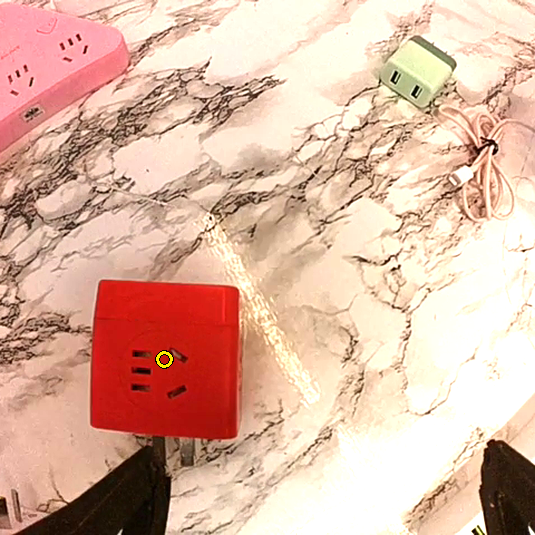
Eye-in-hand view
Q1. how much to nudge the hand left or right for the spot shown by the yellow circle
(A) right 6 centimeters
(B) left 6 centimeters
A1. B

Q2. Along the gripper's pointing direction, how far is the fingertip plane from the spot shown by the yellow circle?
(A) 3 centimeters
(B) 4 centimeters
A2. B

